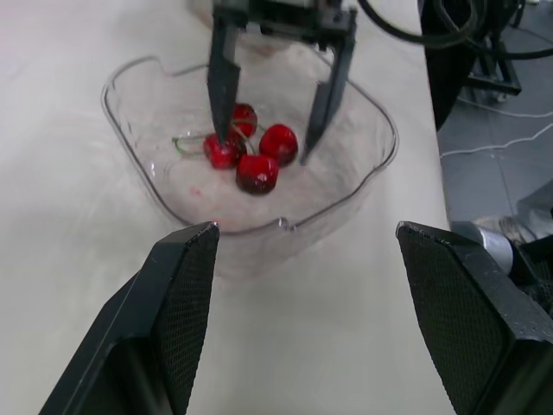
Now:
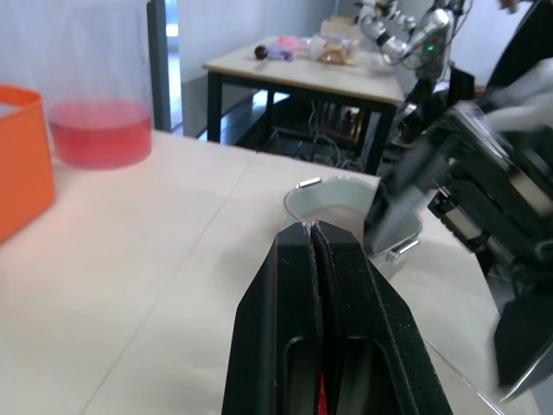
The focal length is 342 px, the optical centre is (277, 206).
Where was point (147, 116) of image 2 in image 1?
out of view
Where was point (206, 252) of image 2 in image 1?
[104, 13]
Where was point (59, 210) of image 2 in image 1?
out of view
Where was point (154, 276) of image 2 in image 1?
[38, 35]
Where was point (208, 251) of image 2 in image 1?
[106, 13]
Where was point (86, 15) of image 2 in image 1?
out of view
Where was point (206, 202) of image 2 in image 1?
out of view
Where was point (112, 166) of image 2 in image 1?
out of view
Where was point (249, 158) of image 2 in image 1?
out of view
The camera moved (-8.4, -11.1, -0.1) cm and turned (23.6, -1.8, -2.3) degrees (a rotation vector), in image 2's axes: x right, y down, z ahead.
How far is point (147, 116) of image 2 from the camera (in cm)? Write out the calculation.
In image 1: out of view, so can't triangulate
Depth by eye ≈ 61.4 cm
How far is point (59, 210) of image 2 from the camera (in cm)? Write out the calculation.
In image 1: out of view, so can't triangulate
Depth by eye ≈ 47.2 cm
